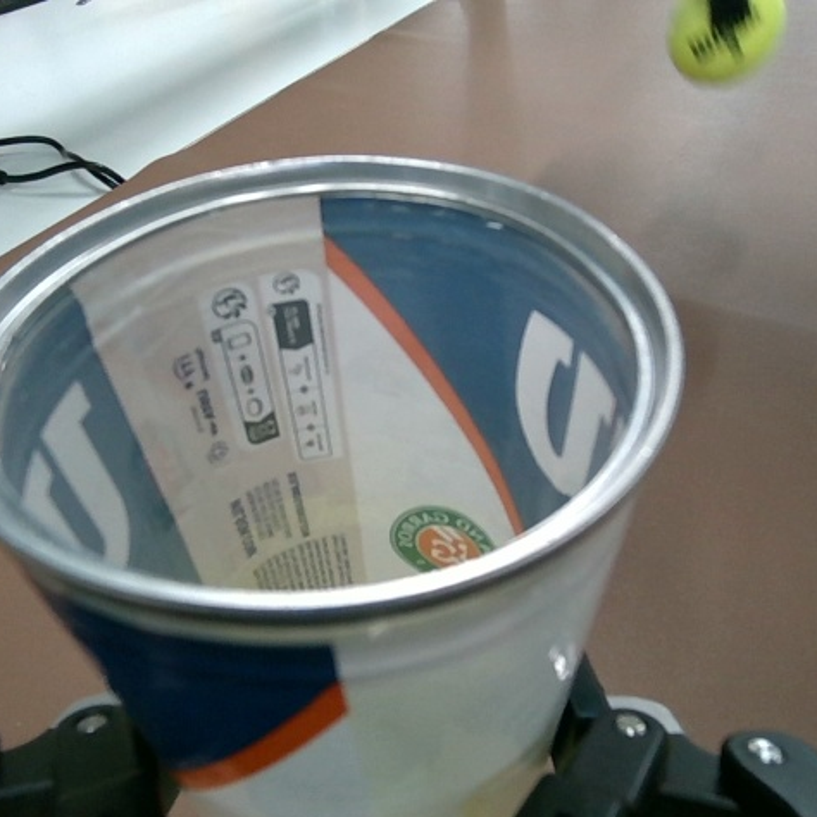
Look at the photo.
Question: How far left/right must the TCP travel to sit in line with the yellow-green tennis ball? Round it.
Answer: 18 centimetres right.

Question: I'm trying to aim at the can — tell me the sideways and up/down shift. Round it.
Answer: The move is 2 centimetres left and 6 centimetres up.

Question: Looking down the gripper's axis, how far ahead of the tips is the yellow-green tennis ball? Round it.
Answer: About 23 centimetres, forward only.

Question: How much higher or lower than the tool line is the yellow-green tennis ball, as seen by the wrist camera? Round it.
Answer: Jog 25 centimetres up.

